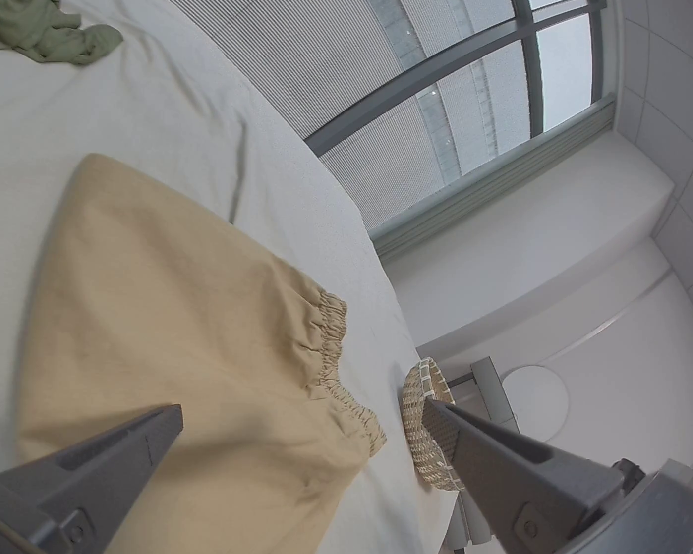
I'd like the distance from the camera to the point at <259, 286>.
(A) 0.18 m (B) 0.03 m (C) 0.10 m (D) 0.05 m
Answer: (A)
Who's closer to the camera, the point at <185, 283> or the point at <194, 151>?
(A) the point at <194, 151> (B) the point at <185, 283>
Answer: (B)
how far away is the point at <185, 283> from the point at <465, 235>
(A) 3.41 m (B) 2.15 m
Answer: (B)
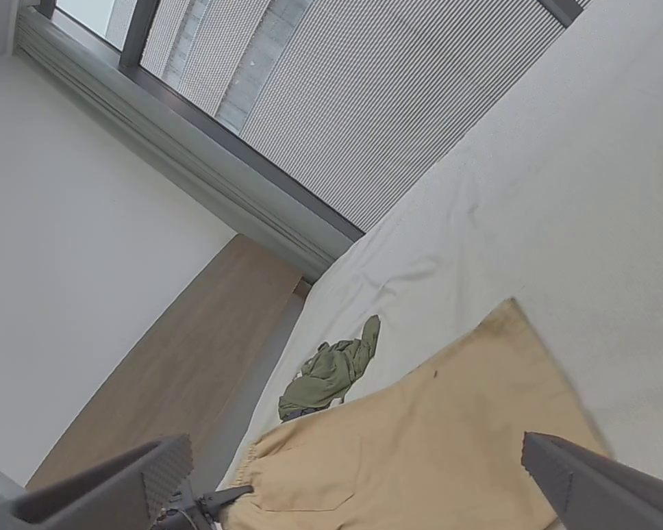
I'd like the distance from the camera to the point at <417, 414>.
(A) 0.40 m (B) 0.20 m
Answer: (A)
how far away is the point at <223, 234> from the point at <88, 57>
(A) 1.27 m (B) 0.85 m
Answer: (A)
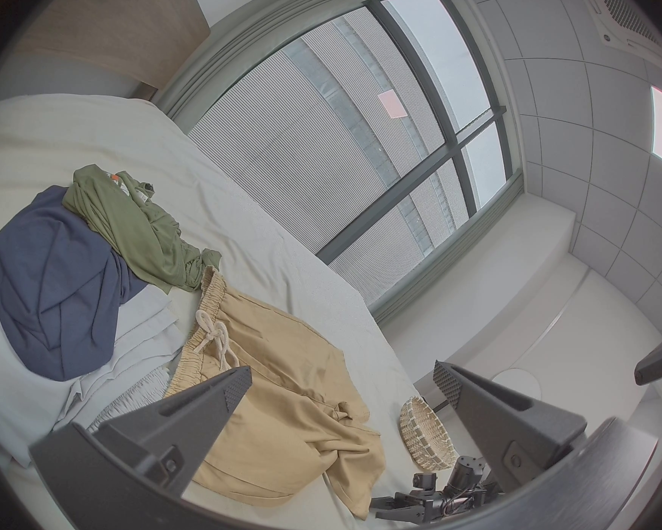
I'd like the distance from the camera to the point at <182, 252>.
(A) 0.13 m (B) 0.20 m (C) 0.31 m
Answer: (C)
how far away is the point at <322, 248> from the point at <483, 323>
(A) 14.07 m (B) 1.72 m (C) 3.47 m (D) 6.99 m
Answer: (B)
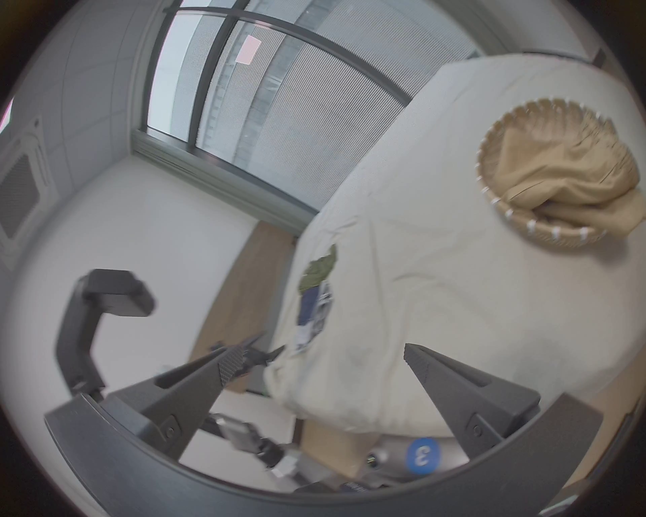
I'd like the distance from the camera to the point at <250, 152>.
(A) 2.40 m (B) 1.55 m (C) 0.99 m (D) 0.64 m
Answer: (B)
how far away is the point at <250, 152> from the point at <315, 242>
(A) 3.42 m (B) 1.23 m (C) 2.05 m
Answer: (B)
